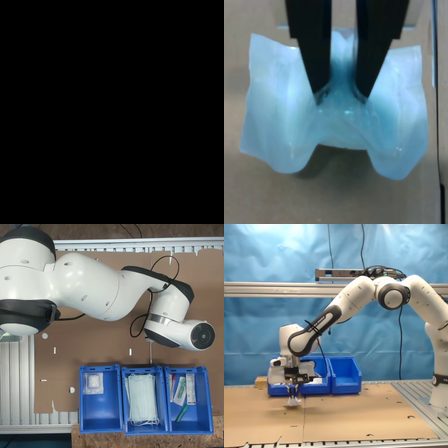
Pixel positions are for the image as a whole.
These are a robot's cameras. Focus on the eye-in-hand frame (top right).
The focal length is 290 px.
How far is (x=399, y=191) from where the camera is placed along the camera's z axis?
0.444 feet

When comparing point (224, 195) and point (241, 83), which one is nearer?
point (224, 195)

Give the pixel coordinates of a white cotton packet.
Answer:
[273, 122]

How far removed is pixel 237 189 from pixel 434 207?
90 millimetres

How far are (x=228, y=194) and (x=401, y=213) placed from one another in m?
0.08

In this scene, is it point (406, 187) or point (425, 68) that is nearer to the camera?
point (406, 187)

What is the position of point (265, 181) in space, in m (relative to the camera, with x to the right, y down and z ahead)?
(-0.033, 0.032, 0.134)

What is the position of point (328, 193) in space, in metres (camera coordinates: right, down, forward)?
(-0.003, 0.038, 0.133)

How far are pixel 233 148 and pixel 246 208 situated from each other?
3.0cm

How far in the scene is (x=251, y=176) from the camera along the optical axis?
0.14 metres

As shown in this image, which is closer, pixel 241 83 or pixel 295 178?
pixel 295 178

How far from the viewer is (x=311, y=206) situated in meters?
0.13

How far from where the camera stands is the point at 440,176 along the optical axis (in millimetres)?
140

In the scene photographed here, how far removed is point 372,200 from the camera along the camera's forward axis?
133mm

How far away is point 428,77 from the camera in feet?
0.55

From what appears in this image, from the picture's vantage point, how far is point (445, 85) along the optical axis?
16.4 centimetres

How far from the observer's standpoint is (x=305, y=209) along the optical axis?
0.426 feet
